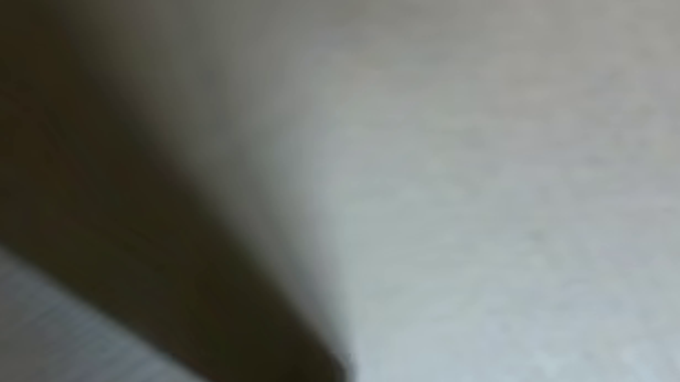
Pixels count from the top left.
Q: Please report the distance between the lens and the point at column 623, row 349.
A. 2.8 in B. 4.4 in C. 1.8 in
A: B
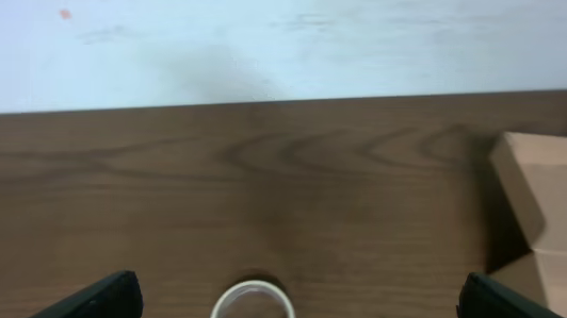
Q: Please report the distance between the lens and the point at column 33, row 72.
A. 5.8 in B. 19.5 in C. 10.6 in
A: B
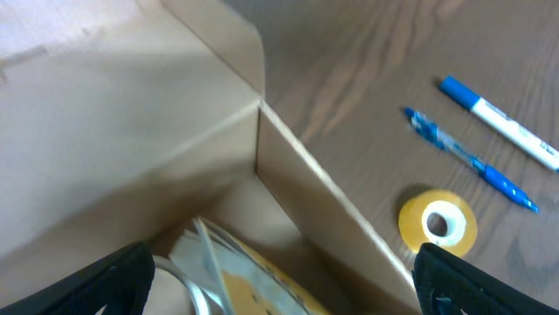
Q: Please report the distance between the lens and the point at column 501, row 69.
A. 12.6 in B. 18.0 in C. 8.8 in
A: A
